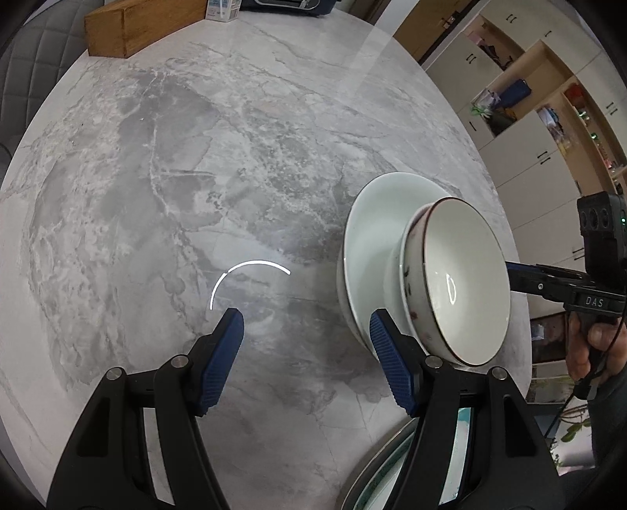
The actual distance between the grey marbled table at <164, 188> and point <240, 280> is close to 10 cm.
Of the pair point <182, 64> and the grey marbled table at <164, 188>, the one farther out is point <182, 64>.
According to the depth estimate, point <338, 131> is 25 cm from the camera.
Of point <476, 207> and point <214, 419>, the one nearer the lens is point <214, 419>.
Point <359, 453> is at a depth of 15 cm.
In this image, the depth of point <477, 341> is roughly 14 cm.
